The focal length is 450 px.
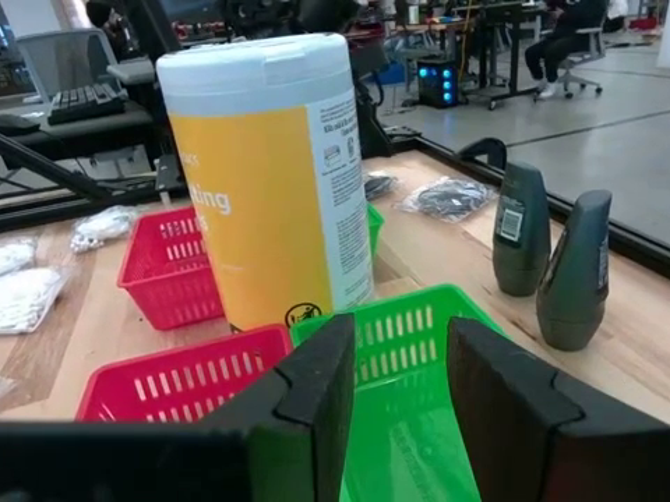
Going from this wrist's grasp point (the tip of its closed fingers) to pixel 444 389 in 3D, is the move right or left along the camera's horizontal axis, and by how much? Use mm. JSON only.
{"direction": "right", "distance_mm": 55}

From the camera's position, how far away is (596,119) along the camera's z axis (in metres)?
3.980

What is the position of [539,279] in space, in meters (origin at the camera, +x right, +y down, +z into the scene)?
(0.167, 0.023, 0.358)

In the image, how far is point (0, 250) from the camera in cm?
53.7

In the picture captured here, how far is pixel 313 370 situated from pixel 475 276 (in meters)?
0.358

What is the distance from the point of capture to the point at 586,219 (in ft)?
0.858

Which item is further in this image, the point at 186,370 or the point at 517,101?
the point at 517,101

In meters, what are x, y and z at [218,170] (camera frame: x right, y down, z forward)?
(-0.061, -0.042, 0.242)

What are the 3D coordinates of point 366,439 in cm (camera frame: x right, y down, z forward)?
(1.9, 11.1, 26.3)

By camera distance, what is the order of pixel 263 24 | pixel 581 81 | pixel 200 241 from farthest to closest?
pixel 581 81 → pixel 263 24 → pixel 200 241

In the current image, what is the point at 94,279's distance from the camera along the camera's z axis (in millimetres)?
493

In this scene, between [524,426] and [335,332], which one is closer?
[524,426]

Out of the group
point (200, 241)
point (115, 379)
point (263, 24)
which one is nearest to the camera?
point (115, 379)

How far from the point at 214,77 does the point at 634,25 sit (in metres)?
6.544

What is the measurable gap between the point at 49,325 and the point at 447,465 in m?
0.372

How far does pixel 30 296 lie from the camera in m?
0.435

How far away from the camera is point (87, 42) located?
7.766ft

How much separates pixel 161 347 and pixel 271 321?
137mm

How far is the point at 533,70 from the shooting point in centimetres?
449.7

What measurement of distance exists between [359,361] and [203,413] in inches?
4.03

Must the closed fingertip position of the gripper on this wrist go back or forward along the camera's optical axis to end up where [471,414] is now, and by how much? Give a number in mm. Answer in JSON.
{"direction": "back", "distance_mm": 23}

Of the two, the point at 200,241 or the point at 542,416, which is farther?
the point at 200,241

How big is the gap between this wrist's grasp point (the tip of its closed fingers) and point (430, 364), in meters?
0.213

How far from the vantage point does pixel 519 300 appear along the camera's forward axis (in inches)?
14.41

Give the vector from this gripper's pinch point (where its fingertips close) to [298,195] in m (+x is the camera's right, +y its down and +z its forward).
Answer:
(-0.036, -0.049, 0.140)

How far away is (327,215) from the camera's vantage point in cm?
26.0

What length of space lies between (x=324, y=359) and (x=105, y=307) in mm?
421
